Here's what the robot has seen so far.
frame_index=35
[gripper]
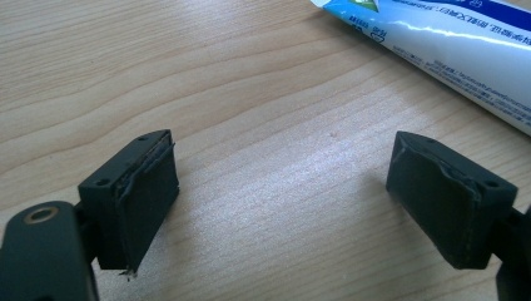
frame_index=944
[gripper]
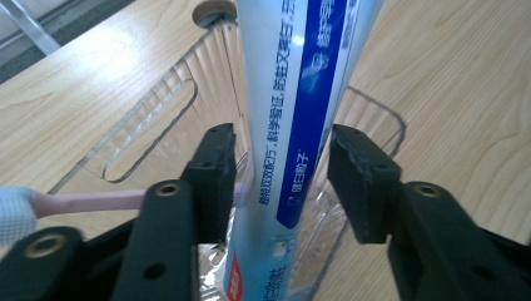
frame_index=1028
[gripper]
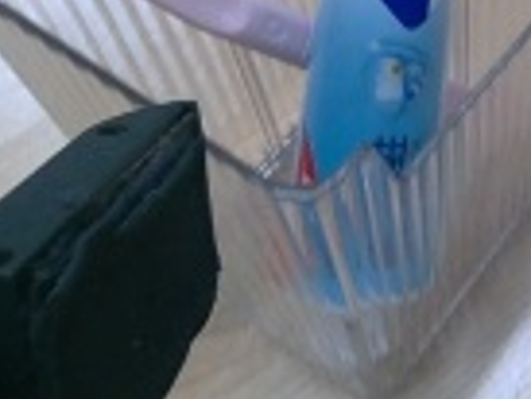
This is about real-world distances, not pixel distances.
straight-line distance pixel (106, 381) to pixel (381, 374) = 5.6 inches
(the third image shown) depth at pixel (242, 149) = 10.7 inches
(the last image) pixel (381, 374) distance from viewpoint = 8.5 inches
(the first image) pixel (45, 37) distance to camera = 5.2 inches
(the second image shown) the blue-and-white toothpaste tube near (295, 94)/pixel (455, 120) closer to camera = the blue-and-white toothpaste tube near (295, 94)
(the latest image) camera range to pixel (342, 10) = 6.8 inches
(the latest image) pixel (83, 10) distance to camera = 7.8 inches
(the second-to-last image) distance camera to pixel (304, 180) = 3.4 inches
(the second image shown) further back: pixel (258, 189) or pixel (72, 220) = pixel (72, 220)
